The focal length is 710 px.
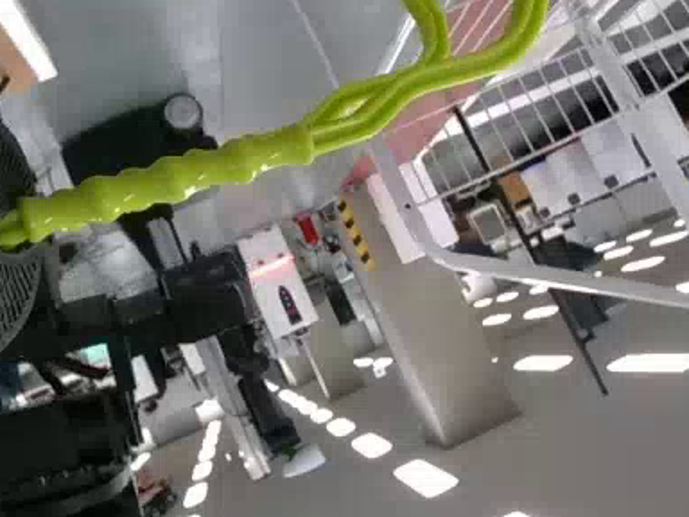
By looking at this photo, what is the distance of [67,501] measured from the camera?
1.164 feet

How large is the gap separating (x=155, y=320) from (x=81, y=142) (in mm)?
2555

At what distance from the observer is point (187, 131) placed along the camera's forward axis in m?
2.726

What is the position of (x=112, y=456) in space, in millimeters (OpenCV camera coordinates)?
(-124, 106, 368)

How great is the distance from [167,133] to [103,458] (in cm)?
248.3

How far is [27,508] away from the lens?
35.3 centimetres

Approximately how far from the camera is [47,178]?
2.881 meters

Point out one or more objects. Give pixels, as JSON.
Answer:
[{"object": "handle", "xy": [148, 184]}]

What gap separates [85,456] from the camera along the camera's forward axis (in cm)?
36.4

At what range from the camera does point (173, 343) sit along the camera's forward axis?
1.207 ft

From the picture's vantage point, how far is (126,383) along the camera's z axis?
1.201 feet

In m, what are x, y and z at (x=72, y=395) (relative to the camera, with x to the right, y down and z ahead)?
(-0.147, 0.075, 0.373)

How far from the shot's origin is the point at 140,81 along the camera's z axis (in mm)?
2435
